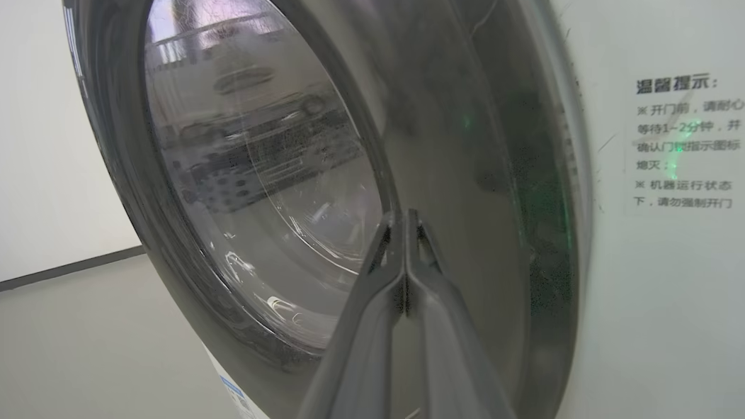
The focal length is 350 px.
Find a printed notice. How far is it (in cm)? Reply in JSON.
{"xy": [685, 129], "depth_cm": 11.4}
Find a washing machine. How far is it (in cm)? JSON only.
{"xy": [622, 104], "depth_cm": 13.1}
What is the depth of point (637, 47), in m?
0.121
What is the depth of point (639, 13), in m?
0.116
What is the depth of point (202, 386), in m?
0.739
